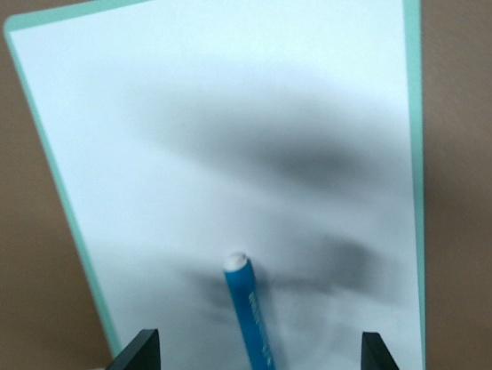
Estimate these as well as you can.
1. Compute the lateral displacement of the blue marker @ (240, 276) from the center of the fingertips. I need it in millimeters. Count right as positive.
-17
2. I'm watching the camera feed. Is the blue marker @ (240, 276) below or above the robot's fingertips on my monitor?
above
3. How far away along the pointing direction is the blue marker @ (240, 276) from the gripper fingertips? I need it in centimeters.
4.8
